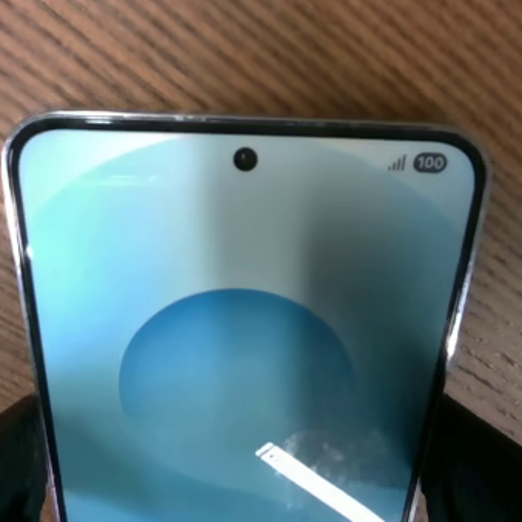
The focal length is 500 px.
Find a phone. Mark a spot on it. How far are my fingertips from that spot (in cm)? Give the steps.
Where the fingertips would meet: pixel (231, 422), depth ≈ 9.5 cm
Phone: pixel (244, 247), depth ≈ 7.6 cm
Forward = object depth − fingertip depth = 7.6 − 9.5 = -1.9 cm
Right of the fingertips ≈ 0.2 cm
Down from the fingertips ≈ -3.4 cm
Distance = √(forward² + right² + down²) = √((-1.9)² + 0.2² + (-3.4)²) = 3.9 cm
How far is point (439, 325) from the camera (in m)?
0.080
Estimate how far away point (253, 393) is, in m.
0.084
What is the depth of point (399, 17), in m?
0.073
